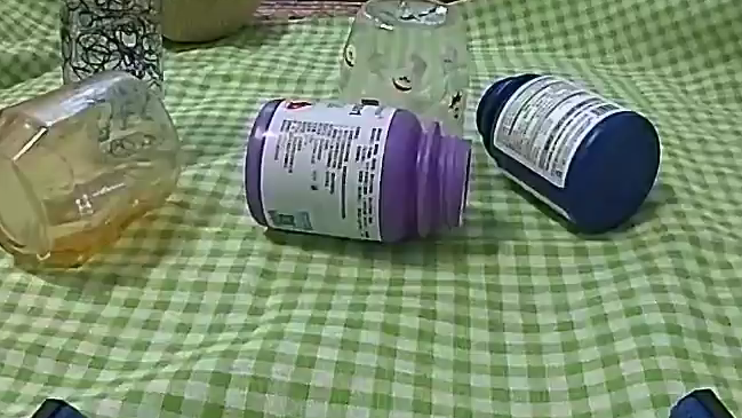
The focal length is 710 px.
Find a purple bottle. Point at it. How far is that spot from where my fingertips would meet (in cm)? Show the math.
Where the fingertips would meet: pixel (385, 392), depth ≈ 12.9 cm
Purple bottle: pixel (361, 170), depth ≈ 30.8 cm
Ahead = object depth - fingertip depth = 30.8 - 12.9 = 17.9 cm
Right of the fingertips ≈ -0.9 cm
Down from the fingertips ≈ -4.9 cm
Straight-line distance = sqrt(ahead^2 + right^2 + down^2) = sqrt(17.9^2 + (-0.9)^2 + (-4.9)^2) = 18.6 cm
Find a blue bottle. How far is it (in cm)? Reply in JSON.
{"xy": [584, 155], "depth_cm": 32.3}
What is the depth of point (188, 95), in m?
0.514
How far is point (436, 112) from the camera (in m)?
0.361
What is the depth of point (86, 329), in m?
0.280
